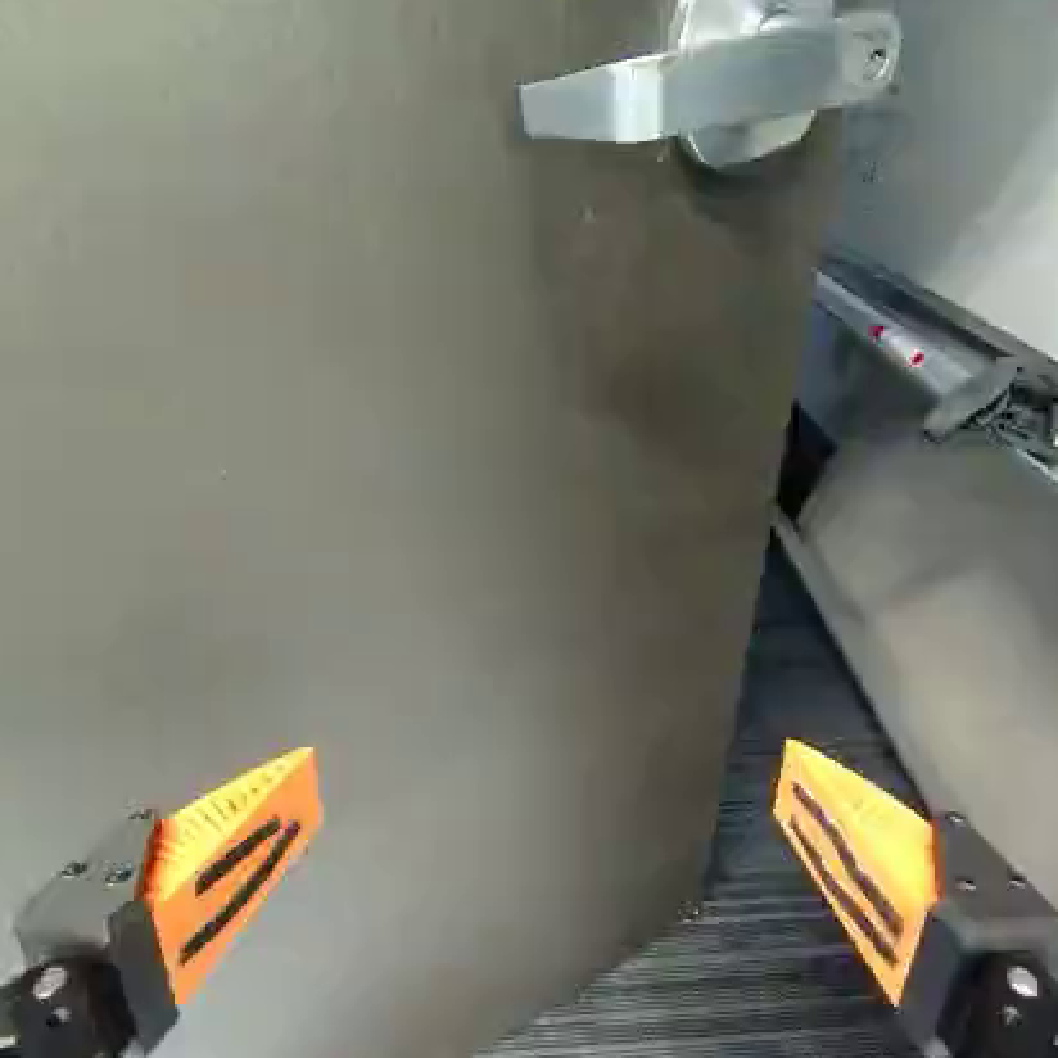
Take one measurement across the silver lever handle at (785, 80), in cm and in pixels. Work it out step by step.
Real span ≈ 12.7 cm
Opposite edges: (578, 138), (898, 49)
Span in the image = √((898 − 578)² + (138 − 49)²) = 332 px
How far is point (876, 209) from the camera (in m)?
0.948
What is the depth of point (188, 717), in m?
0.347
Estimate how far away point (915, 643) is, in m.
1.119
